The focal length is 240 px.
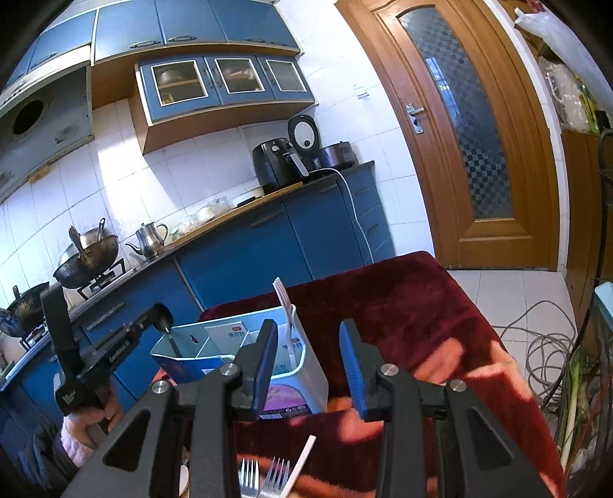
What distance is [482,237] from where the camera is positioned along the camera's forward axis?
3.481ft

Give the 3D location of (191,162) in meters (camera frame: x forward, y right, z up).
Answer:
(1.085, -0.634, 0.569)

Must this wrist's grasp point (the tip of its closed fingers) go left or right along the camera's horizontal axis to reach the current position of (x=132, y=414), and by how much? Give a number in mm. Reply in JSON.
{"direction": "left", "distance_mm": 57}

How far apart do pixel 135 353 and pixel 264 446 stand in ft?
1.887

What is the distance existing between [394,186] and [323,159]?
464 mm

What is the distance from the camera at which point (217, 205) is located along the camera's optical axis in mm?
1017

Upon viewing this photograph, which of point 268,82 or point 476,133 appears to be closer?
point 476,133

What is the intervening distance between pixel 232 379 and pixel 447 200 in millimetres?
1385

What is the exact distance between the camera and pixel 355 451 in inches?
6.22

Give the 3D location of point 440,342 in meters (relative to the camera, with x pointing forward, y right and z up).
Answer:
(0.236, 0.157, -0.090)

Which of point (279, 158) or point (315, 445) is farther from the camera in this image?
point (279, 158)

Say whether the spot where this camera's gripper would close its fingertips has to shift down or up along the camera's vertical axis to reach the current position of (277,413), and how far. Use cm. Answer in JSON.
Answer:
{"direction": "down", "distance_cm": 12.4}

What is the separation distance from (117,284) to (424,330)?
70.9cm

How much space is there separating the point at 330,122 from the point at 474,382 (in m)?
1.598

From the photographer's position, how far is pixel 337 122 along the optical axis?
1324 millimetres

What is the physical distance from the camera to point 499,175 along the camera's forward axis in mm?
848

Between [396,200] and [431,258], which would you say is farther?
[396,200]

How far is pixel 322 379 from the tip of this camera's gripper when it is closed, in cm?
14.8

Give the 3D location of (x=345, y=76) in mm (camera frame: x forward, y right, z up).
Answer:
(1091, 234, 1174)

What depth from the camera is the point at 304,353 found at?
211 mm

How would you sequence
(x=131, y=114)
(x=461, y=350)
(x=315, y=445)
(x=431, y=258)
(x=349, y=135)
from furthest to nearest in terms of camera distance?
1. (x=349, y=135)
2. (x=131, y=114)
3. (x=431, y=258)
4. (x=461, y=350)
5. (x=315, y=445)

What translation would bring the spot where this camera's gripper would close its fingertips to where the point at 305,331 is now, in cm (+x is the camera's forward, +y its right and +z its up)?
(24.3, -0.3, -6.9)

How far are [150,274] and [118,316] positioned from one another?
16.2 centimetres

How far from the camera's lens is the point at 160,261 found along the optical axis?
0.590 meters

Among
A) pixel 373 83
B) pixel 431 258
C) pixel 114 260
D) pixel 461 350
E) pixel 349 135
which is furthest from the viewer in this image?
pixel 349 135

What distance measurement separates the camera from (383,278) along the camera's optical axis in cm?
41.6

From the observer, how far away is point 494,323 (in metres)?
0.798
